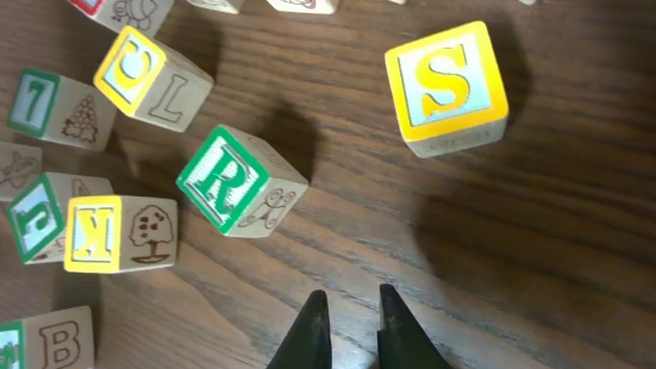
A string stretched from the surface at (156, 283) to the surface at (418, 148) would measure 14 cm.
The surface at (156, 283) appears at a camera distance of 18 cm.
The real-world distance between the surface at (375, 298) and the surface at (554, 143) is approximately 8 cm.
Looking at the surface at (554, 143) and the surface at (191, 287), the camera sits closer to the surface at (554, 143).
